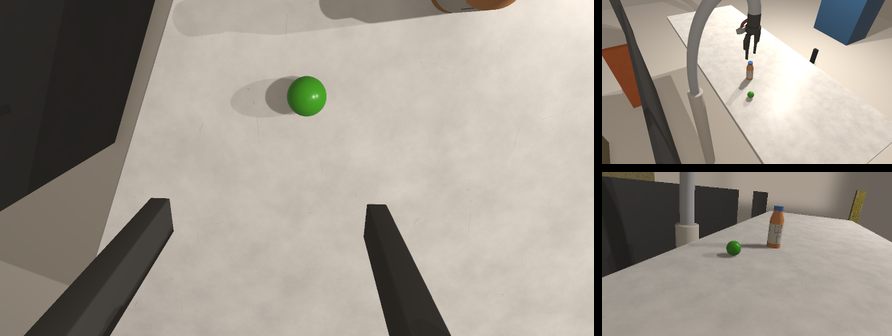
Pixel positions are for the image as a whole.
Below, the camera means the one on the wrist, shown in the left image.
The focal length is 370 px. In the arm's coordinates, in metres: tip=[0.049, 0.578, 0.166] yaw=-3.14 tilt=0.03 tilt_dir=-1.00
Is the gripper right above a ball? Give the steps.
Ball: at (306, 96)
Where the gripper would land: (297, 87)
Error right in the picture ≈ 0.008 m
Error up in the picture ≈ -0.007 m
Picture right, in the arm's axes = (cos(yaw), sin(yaw)) = (cos(-3.14), sin(-3.14)) = (-1.000, -0.002)
Picture up, in the arm's axes = (-sin(yaw), cos(yaw)) = (0.002, -1.000)
Move = error right × picture right + error up × picture up = 0.008 × (-1.000, -0.002) + (-0.007) × (0.002, -1.000) = (-0.008, 0.007) m
Goal = tip + move = (0.049, 0.578) + (-0.008, 0.007) = (0.041, 0.585) m
Length of the move = √((-0.008)² + 0.007²) = 0.011 m
Lined up (within 0.02 m)? 0.011 < 0.02, so yes
